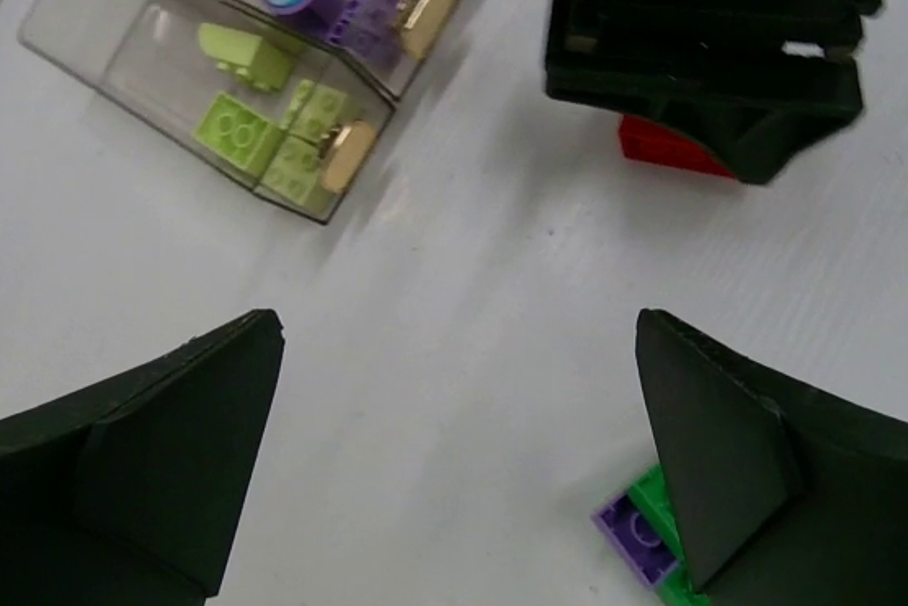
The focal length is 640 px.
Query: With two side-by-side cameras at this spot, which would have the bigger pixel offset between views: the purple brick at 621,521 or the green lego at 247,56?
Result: The purple brick
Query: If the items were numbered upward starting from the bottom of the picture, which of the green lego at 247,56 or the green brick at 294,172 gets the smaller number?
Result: The green brick
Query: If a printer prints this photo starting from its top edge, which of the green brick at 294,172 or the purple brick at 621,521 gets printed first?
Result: The green brick
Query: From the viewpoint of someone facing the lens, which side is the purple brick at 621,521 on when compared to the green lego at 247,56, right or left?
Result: Left
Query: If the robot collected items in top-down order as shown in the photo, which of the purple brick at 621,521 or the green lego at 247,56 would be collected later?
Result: The purple brick
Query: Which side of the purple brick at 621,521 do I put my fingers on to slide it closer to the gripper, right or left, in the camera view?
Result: Right
